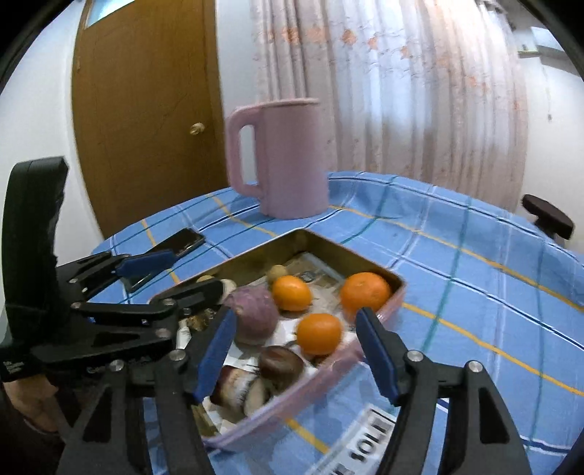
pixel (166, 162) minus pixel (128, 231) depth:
0.504 m
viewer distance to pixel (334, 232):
0.344 m
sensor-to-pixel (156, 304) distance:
0.104 m
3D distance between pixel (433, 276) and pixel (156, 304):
0.283 m
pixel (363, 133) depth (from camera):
0.922 m
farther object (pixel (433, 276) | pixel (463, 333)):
pixel (433, 276)
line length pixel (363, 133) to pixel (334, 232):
0.828 m
